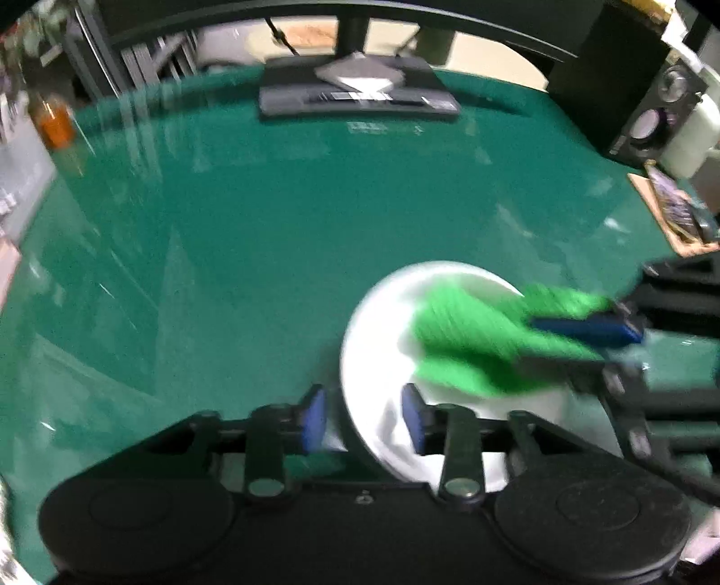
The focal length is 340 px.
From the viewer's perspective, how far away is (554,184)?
0.994ft

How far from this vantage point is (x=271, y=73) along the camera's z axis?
0.309 meters

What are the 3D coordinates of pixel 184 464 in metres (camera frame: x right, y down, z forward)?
(-0.040, 0.034, 0.061)

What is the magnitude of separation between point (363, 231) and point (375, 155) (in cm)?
9.2

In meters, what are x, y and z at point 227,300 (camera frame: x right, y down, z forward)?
(-0.089, -0.007, 0.202)

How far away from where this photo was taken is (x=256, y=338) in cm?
19.3

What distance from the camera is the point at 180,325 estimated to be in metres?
0.190

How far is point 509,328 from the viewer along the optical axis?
13.8 cm

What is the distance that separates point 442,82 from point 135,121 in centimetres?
38.4

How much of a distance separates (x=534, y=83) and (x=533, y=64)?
21.1cm

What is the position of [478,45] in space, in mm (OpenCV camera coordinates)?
(289, -683, 620)

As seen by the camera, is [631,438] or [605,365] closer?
[631,438]

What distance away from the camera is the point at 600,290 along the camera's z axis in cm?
24.7

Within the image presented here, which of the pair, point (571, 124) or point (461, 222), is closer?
point (461, 222)

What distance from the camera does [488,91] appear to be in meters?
0.386

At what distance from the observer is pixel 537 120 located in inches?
14.60

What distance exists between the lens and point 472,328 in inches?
5.71

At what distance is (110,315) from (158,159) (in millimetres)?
167

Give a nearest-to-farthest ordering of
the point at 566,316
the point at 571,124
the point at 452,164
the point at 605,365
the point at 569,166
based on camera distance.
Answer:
the point at 605,365
the point at 566,316
the point at 452,164
the point at 569,166
the point at 571,124

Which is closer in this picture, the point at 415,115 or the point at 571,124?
the point at 415,115

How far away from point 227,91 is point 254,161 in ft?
0.529

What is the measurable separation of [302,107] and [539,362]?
11.96 inches

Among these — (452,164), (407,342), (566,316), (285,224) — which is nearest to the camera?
(566,316)
